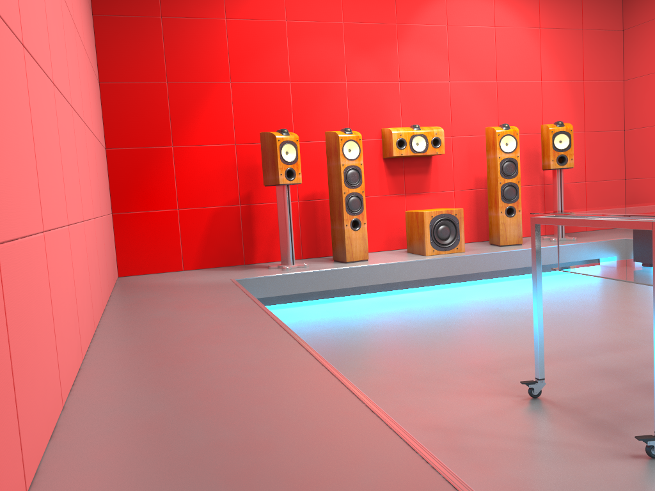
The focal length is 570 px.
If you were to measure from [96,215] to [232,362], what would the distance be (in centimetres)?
164

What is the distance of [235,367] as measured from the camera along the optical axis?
1884 millimetres

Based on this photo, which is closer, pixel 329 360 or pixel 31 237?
pixel 31 237

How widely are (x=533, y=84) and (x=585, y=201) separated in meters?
1.30

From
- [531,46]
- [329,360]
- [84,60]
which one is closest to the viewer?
[329,360]

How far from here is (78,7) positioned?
3188mm

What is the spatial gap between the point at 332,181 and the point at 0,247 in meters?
3.49

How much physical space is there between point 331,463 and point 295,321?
246 cm

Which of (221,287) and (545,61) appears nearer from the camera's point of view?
(221,287)

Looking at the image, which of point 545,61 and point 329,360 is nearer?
point 329,360

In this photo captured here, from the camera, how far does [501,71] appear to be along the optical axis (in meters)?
5.35

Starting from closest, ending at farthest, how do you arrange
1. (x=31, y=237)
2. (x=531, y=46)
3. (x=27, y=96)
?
(x=31, y=237)
(x=27, y=96)
(x=531, y=46)

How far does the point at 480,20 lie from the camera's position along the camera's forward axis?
17.2 feet

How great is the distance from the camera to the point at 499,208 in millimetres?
4858

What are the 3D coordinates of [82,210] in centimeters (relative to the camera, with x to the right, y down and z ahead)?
(-108, -16, 249)

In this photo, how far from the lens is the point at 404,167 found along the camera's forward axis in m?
5.12

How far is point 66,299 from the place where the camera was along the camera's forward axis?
6.04 feet

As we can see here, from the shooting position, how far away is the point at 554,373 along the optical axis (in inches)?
93.3

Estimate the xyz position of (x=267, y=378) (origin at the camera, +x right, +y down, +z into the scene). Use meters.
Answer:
(-0.19, 0.41, 1.75)

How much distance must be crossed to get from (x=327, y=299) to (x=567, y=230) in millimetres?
2828

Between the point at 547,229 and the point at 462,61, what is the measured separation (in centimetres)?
184

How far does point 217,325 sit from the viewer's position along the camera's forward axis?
8.31 feet

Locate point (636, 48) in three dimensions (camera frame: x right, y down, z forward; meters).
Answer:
(3.05, -1.95, 5.60)
